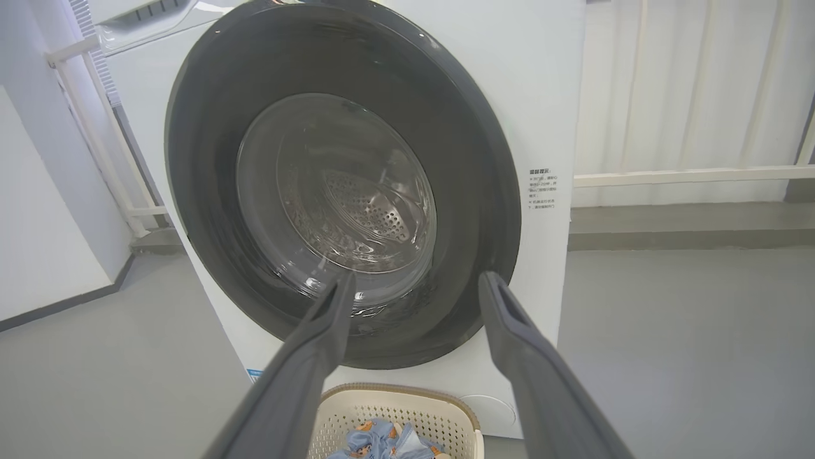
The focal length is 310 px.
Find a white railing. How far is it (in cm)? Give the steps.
Position in the image: (80, 50)
Opposite edges: (70, 45), (144, 215)
Apparent size = √((144 - 70)² + (215 - 45)²) = 185 px
Physical size ≈ 73.8 cm
Distance = focal length · physical size / apparent size = 310 · 73.8 / 185 = 123.7 cm
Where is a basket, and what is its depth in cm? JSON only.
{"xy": [442, 419], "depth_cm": 50.7}
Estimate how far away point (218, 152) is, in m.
0.406
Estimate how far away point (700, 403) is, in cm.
55.8
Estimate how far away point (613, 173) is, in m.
1.160
